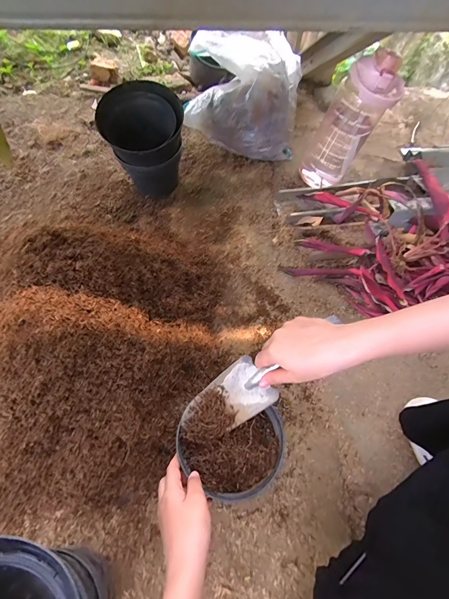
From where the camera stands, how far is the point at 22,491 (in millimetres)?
489

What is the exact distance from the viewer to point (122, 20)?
0.500 meters

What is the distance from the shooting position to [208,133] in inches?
32.15

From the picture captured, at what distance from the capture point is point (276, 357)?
1.251ft

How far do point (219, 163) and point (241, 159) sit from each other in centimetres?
5.9

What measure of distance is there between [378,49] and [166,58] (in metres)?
0.933

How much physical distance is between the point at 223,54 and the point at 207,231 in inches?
18.30

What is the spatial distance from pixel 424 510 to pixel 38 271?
543 millimetres

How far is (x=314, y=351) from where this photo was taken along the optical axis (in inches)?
14.32

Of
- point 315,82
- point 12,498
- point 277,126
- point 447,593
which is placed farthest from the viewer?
point 315,82

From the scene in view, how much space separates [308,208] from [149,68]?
86.6 cm

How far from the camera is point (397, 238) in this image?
681 mm

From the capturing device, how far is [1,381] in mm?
493

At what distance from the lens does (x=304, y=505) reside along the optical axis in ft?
1.644

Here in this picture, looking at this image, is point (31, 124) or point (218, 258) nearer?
point (218, 258)

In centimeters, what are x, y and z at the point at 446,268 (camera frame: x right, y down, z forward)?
(42.5, -5.9, 60.7)

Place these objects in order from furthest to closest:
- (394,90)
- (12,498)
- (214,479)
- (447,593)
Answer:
1. (394,90)
2. (12,498)
3. (214,479)
4. (447,593)

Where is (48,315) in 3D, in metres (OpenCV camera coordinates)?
(-0.263, 0.023, 0.470)

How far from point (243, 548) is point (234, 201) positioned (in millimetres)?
697

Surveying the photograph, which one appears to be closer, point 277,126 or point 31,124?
point 277,126

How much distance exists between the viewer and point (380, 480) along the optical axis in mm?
522

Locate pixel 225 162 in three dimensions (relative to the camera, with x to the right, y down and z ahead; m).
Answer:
(0.002, -0.370, 0.855)

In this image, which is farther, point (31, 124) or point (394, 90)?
point (31, 124)
